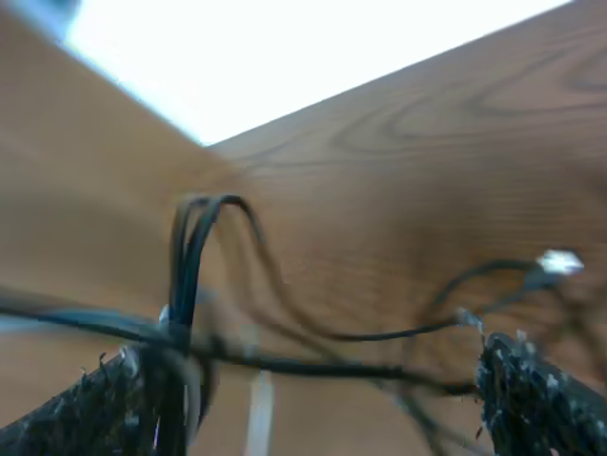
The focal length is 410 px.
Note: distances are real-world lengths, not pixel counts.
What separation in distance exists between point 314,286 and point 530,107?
10.60 inches

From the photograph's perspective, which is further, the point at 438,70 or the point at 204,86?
the point at 204,86

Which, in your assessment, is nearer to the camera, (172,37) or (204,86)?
(172,37)

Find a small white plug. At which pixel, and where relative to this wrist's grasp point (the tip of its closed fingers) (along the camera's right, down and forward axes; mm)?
[559,264], offset (169, -10, 173)

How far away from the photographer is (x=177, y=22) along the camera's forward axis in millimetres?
640

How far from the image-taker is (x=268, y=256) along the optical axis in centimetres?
54.1

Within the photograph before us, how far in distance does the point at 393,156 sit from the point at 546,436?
1.347ft

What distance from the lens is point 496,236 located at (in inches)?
12.32

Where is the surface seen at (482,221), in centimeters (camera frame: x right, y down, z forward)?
(14.7, -0.6, 33.0)

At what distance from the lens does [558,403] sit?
0.063m

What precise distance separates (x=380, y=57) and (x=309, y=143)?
0.519 ft

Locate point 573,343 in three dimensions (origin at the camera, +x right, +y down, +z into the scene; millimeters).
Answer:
(162, 70, 239)

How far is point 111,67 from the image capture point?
2.786 ft

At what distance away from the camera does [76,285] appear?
2.716 feet

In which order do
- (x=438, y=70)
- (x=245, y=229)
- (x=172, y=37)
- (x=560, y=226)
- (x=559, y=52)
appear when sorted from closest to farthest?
1. (x=560, y=226)
2. (x=559, y=52)
3. (x=438, y=70)
4. (x=245, y=229)
5. (x=172, y=37)

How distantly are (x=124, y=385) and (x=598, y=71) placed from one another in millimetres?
396

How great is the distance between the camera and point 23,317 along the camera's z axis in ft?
2.546

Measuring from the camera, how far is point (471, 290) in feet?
1.005
